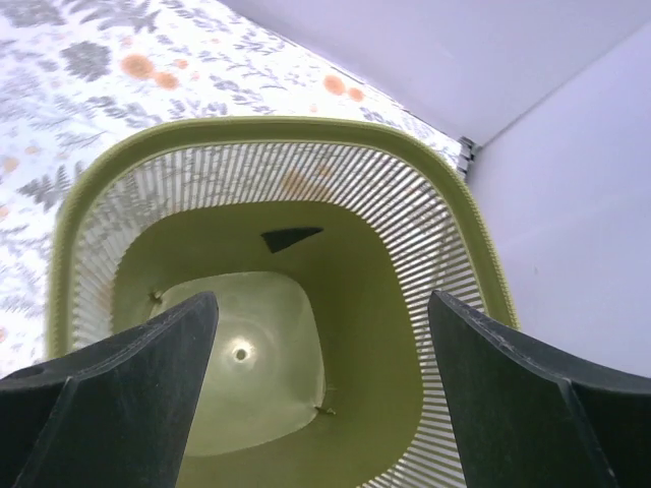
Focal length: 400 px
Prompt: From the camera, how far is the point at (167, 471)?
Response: approx. 105 millimeters

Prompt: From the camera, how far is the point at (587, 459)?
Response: approx. 61 millimeters

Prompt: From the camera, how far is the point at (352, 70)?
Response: approx. 679 millimeters

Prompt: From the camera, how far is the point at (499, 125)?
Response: approx. 683 millimeters

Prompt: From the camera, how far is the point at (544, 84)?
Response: approx. 601 millimeters

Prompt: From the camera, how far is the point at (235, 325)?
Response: approx. 465 millimeters

